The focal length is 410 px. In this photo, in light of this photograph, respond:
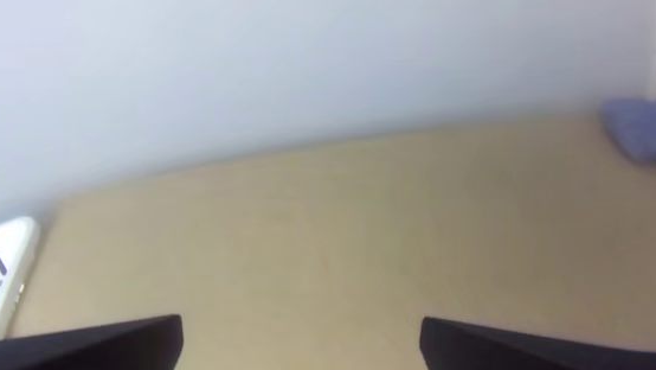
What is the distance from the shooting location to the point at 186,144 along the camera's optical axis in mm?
738

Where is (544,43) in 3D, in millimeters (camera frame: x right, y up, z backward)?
(460, 308, -746)

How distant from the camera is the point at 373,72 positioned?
2.402ft

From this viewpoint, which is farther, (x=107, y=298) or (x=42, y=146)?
(x=42, y=146)

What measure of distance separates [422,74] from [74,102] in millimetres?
656

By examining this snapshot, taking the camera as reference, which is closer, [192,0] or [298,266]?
[298,266]

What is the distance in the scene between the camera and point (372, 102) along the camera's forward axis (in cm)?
76.1

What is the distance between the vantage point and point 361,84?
740 mm

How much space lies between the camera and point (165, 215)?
0.47 metres

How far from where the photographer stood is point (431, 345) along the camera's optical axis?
10.0 centimetres

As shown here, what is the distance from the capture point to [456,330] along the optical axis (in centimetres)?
8.9

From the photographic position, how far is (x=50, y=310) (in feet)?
1.12

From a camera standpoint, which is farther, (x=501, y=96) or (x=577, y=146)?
(x=501, y=96)

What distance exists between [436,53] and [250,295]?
581 mm

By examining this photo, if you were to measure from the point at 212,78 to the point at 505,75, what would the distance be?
1.891 feet

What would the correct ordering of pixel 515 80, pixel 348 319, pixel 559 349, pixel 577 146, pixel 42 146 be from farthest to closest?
pixel 515 80 > pixel 42 146 > pixel 577 146 > pixel 348 319 > pixel 559 349

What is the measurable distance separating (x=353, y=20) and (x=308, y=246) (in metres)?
0.44

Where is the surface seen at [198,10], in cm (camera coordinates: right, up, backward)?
(-21.1, 29.9, -62.0)

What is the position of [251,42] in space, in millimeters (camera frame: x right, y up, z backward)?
(-127, 248, -666)

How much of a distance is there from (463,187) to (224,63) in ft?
1.47

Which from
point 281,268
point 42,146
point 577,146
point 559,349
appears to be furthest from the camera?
point 42,146

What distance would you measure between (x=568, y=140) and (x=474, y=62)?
9.83 inches

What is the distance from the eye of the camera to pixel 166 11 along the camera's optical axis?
60.8 centimetres
